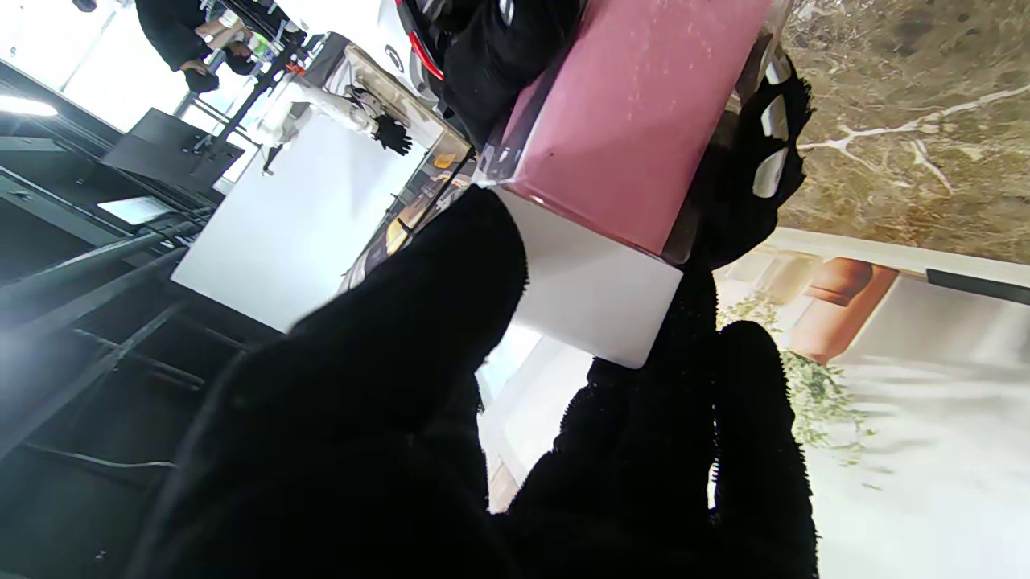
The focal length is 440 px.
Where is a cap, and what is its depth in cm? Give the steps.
Position in the image: (596, 297)
Edges: (543, 335), (590, 231)
Size in pixels = √((590 - 543)² + (335 - 231)²) = 114 px
True size ≈ 2.7 cm
Distance = focal length · true size / size in pixels = 440 · 2.7 / 114 = 10.4 cm
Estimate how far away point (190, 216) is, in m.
3.605
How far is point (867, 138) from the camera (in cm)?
37.7
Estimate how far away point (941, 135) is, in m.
0.330
